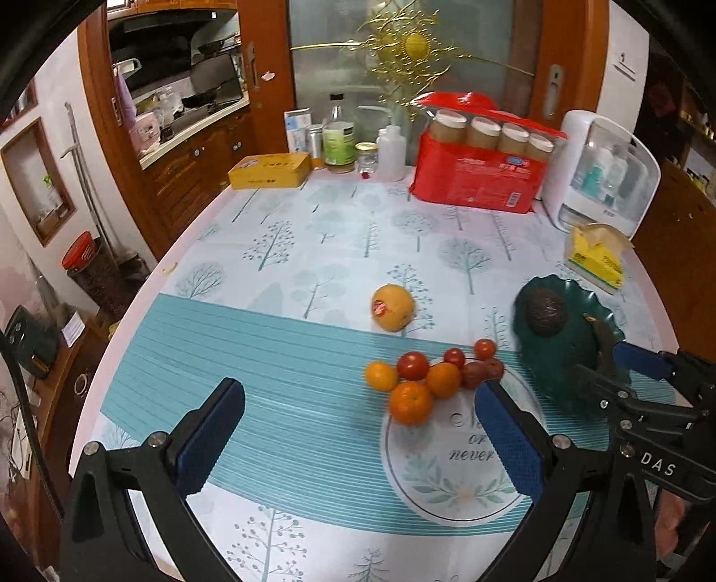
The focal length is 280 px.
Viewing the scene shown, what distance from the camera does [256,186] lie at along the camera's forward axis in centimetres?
55.5

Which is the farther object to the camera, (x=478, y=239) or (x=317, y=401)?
(x=478, y=239)

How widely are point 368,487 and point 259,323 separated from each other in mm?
235

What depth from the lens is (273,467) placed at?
0.23 meters

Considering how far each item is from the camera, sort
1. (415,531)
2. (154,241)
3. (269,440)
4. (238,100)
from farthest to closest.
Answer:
(238,100), (154,241), (269,440), (415,531)

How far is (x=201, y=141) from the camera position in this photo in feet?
3.88

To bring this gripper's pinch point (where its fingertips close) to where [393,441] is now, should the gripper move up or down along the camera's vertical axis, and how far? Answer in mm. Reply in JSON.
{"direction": "down", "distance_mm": 104}

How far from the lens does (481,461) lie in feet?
0.76

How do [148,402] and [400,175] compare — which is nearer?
[148,402]

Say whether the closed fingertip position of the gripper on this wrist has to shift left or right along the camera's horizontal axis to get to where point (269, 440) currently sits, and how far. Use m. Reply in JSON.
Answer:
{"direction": "left", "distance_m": 0.090}

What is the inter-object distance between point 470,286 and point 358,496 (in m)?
0.31

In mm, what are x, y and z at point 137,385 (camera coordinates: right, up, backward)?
(-299, -112, -274)

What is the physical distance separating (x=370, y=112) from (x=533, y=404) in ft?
1.96

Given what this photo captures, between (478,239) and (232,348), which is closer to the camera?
(232,348)

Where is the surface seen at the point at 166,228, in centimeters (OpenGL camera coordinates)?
(-94.0, 37.0, -109.2)

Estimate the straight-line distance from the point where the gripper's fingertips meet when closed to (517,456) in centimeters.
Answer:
8.3

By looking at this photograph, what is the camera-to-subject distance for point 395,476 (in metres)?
0.23

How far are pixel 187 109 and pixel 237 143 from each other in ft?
1.52

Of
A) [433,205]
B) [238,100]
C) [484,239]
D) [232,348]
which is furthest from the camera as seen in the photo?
[238,100]

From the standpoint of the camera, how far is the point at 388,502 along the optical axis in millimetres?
212

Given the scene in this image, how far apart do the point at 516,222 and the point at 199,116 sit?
67.01 inches

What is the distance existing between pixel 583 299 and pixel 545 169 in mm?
268

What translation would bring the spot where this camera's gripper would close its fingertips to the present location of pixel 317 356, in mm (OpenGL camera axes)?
(-44, -26, -180)

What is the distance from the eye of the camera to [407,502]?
0.21 metres

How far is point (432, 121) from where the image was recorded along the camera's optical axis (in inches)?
14.64

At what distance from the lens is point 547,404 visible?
26.0 centimetres

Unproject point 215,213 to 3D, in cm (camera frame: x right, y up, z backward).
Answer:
(-29.8, 19.0, -50.6)
